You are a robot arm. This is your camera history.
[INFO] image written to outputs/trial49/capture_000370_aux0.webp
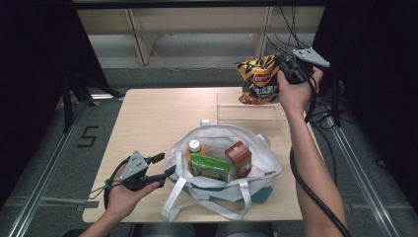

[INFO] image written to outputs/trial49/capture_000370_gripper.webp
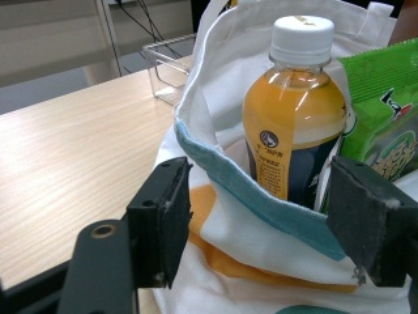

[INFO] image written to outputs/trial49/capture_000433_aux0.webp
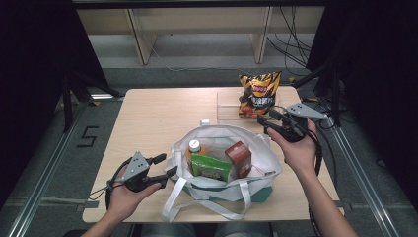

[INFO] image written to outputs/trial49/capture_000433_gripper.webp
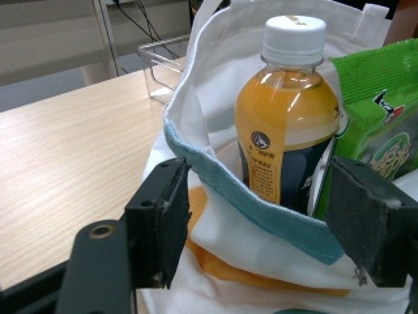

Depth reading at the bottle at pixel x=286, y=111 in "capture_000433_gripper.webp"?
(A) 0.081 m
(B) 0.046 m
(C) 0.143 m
C
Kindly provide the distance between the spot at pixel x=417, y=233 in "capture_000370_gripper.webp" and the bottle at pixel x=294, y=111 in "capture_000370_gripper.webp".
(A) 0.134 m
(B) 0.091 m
B
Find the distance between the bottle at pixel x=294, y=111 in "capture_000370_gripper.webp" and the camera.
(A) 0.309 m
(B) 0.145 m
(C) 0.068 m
B
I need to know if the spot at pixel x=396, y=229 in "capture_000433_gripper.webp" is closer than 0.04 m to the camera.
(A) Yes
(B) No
B
